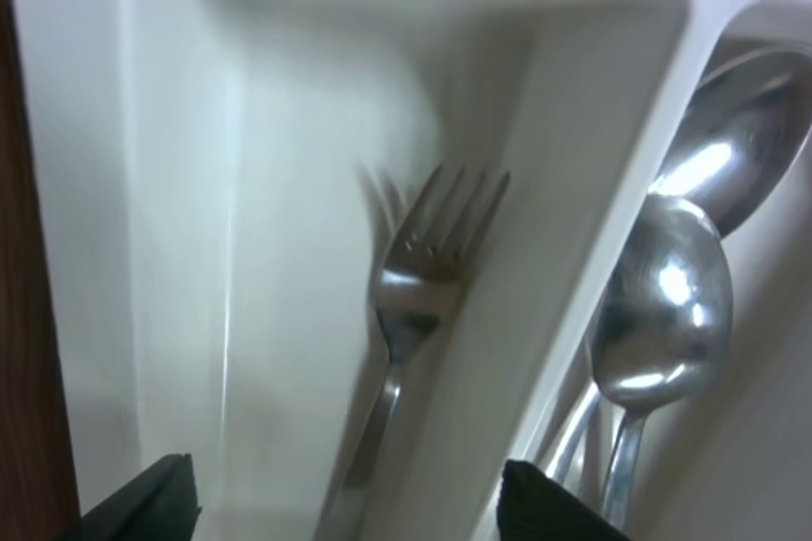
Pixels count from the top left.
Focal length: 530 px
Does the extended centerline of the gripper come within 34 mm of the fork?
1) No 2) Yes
2) Yes
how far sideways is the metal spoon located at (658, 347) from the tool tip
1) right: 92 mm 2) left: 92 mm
1) right: 92 mm
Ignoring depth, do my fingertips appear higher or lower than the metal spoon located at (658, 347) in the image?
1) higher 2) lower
2) lower
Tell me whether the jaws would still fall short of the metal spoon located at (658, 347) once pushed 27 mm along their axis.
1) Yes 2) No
1) Yes
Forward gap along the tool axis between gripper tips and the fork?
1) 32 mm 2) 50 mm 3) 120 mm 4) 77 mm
4) 77 mm
